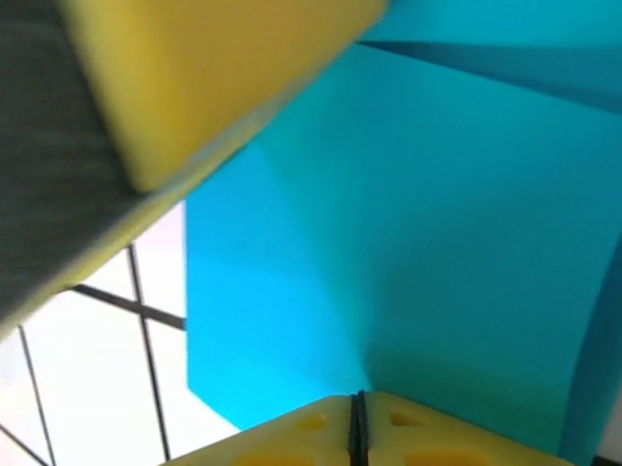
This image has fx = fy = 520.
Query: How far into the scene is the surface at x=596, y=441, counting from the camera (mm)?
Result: From the viewpoint of this photo, the surface at x=596, y=441 is 70 millimetres away.
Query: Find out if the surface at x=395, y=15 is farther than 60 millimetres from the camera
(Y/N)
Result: Y.
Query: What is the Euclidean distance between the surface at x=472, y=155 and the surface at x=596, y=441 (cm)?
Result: The estimated distance from the surface at x=596, y=441 to the surface at x=472, y=155 is 4.4 centimetres.
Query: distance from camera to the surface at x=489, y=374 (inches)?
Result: From the lens, the surface at x=489, y=374 is about 3.1 inches away.
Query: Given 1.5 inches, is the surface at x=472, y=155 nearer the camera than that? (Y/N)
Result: N.
